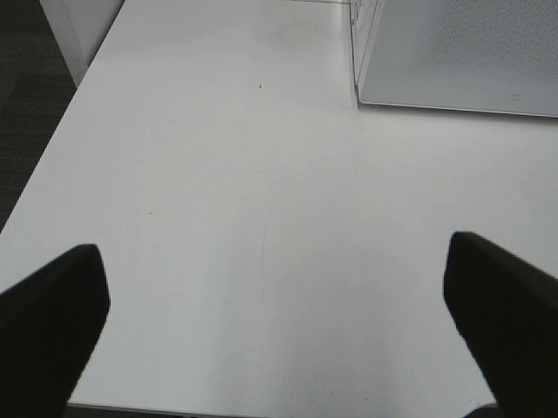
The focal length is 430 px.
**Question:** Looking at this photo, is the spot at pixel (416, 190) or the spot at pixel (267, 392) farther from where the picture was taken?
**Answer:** The spot at pixel (416, 190).

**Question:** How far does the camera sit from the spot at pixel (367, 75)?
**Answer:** Approximately 48.1cm.

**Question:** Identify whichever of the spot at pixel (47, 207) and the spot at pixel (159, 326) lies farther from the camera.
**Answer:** The spot at pixel (47, 207).

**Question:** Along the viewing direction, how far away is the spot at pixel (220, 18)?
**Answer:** Approximately 65.1cm.

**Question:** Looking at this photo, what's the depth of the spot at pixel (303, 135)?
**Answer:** Approximately 50.6cm.

